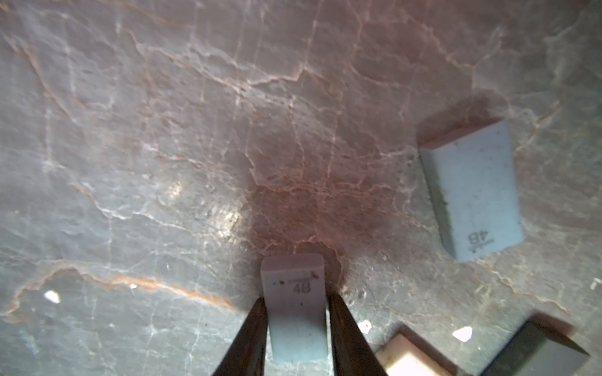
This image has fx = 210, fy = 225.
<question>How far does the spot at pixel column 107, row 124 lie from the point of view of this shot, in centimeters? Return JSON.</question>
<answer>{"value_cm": 8}</answer>
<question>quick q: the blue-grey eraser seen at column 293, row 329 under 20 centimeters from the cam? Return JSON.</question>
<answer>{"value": true}</answer>
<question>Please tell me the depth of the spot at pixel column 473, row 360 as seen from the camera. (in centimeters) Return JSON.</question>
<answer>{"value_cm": 11}</answer>
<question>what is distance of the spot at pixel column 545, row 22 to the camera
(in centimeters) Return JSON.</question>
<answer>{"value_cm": 7}</answer>
